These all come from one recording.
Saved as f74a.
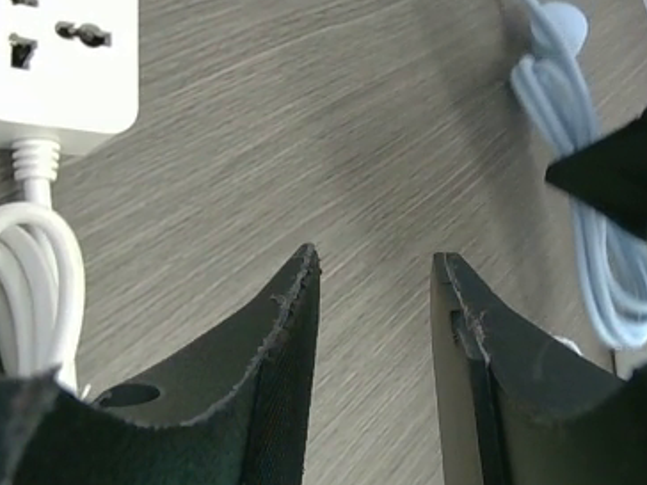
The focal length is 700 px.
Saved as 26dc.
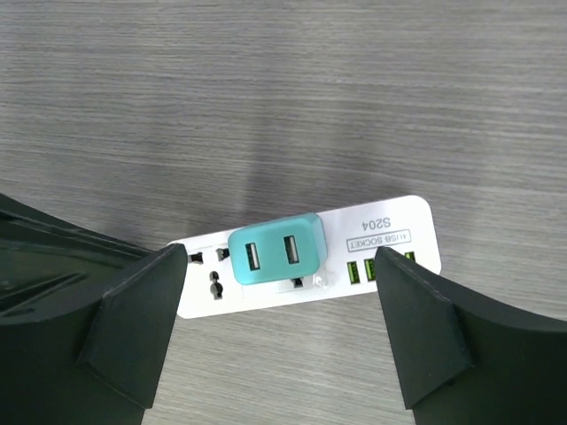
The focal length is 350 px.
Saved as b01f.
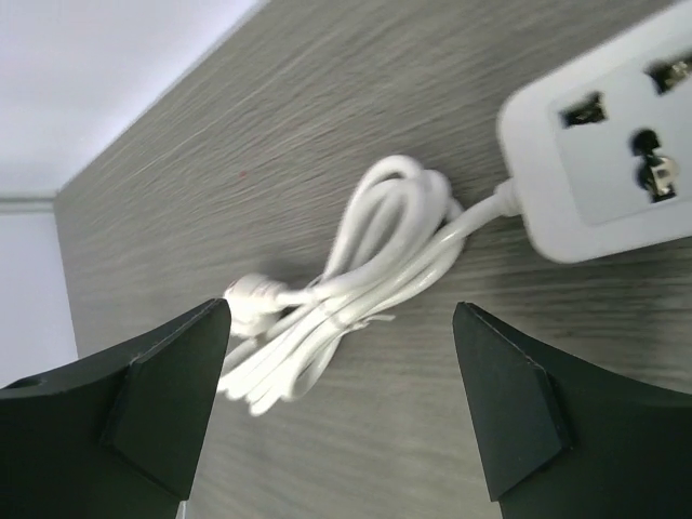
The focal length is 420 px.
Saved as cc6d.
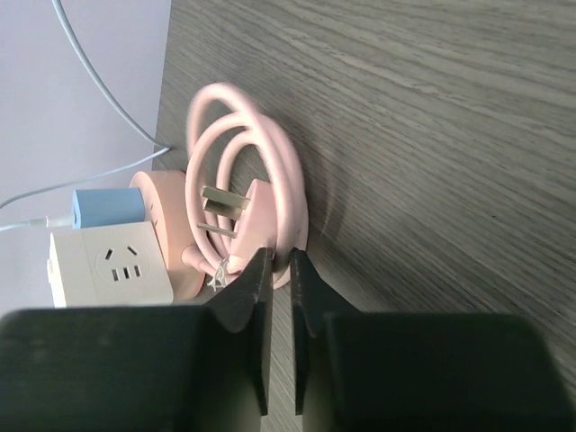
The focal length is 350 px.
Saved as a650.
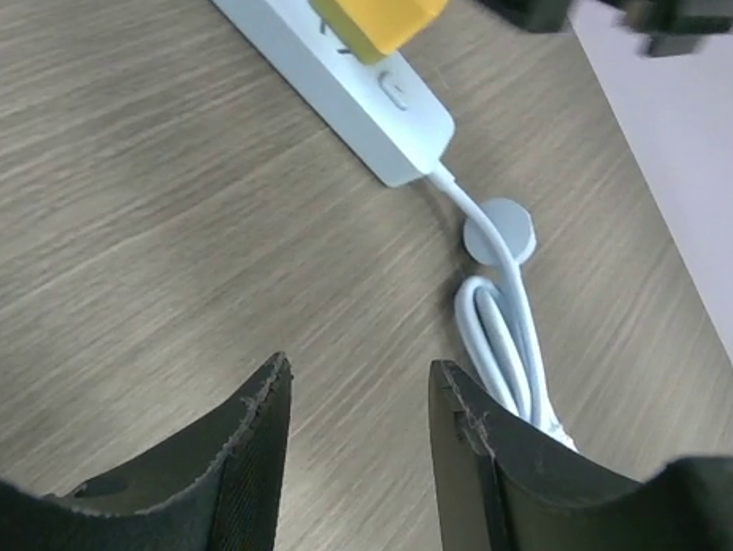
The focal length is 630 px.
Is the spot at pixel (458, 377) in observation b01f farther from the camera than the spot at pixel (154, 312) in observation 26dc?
Yes.
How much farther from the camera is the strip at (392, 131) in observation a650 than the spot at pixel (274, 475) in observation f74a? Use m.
0.199 meters.
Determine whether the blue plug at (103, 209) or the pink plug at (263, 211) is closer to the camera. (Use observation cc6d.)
The pink plug.
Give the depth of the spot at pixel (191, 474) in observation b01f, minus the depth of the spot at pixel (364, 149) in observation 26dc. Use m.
-0.102 meters.
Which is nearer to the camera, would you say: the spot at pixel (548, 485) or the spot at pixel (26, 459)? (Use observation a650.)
The spot at pixel (548, 485).
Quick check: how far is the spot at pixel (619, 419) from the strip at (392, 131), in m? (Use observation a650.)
Around 0.249 meters.
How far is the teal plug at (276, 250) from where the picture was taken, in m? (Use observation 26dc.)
Around 0.160 meters.
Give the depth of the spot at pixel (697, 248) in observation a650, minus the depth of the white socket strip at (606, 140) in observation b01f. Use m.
0.421 meters.
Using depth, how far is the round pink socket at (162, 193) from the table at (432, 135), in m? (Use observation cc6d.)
Around 0.172 meters.
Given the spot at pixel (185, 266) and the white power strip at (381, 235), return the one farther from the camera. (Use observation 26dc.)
The white power strip at (381, 235).
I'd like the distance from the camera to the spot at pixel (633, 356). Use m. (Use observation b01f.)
Around 0.125 meters.
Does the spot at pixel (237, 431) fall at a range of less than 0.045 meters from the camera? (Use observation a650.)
No.
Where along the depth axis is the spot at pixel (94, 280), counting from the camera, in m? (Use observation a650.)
Around 0.218 meters.
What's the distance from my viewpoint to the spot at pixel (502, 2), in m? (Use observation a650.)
Around 0.179 meters.
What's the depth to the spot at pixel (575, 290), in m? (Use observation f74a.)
Around 0.442 meters.
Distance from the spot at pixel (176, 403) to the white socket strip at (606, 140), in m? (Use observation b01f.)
Around 0.123 meters.
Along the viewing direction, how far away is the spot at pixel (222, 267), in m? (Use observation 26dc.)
Around 0.205 meters.
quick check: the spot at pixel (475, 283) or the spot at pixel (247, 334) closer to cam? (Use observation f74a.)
The spot at pixel (247, 334).
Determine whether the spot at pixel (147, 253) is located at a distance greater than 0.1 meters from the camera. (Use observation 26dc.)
Yes.
